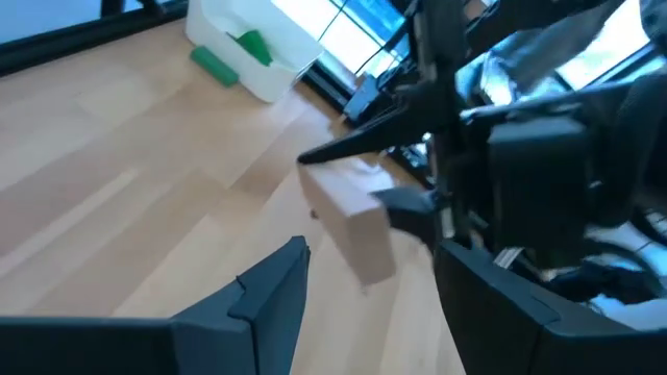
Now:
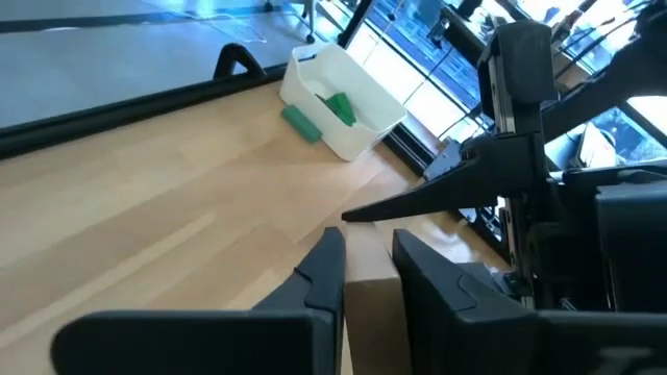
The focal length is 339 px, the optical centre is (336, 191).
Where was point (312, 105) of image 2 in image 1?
[224, 45]
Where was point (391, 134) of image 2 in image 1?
[309, 72]
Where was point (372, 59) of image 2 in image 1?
out of view
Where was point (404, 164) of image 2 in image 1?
[325, 101]
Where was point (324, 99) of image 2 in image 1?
[236, 38]
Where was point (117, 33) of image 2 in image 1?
out of view
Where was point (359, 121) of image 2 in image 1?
[275, 60]
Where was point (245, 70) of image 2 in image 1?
[140, 6]
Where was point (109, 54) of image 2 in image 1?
out of view
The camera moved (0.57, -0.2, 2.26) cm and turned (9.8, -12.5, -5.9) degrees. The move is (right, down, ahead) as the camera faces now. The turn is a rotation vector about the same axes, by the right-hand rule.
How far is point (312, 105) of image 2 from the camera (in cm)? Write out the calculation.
In image 1: (224, 45)
Lens distortion: small
With the camera's turn undone = (224, 45) rotated by (-9.8, 12.5, 5.9) degrees = (317, 108)
Shift in x = 317 - 312 = 5 px, too small to triangulate
Depth by eye: about 55.5 cm
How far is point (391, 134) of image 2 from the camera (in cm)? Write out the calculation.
In image 1: (309, 72)
Lens distortion: small
With the camera's turn undone = (309, 72) rotated by (-9.8, 12.5, 5.9) degrees = (392, 135)
Shift in x = 392 - 391 = 1 px, too small to triangulate
Depth by eye: about 67.0 cm
